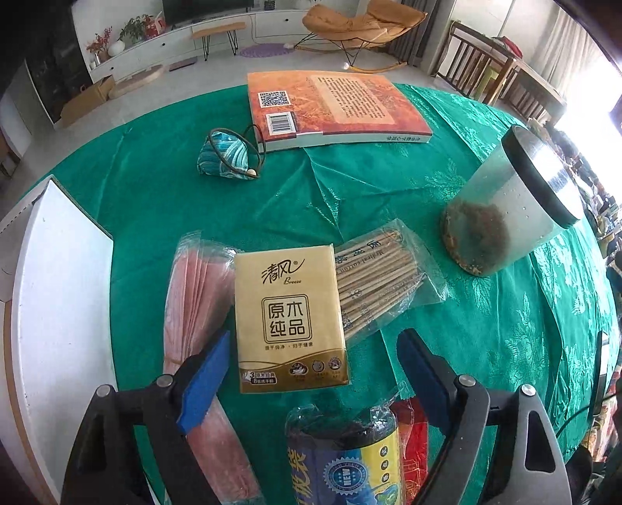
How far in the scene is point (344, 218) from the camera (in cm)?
19.3

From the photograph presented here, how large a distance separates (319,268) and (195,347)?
0.279 feet

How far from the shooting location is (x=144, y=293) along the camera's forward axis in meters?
0.155

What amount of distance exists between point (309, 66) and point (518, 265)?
1.856m

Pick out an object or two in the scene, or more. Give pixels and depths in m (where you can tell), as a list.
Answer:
- tissue pack [290,319]: 0.112 m
- box [62,272]

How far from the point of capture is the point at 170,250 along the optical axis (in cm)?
17.0

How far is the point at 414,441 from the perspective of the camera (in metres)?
0.111

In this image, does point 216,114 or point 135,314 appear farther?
point 216,114

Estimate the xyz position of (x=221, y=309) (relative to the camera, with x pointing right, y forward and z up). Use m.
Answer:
(-0.058, 0.139, -0.026)

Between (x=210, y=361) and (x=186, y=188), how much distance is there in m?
0.172

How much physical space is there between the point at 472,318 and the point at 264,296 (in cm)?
17.3

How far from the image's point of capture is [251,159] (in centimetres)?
20.7

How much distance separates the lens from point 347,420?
9.5cm

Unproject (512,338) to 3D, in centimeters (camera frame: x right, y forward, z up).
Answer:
(19.1, 16.5, -6.9)

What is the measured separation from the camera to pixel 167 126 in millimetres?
227

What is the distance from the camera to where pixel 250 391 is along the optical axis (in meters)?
0.103

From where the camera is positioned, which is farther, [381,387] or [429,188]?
[429,188]

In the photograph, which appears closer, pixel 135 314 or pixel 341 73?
pixel 135 314
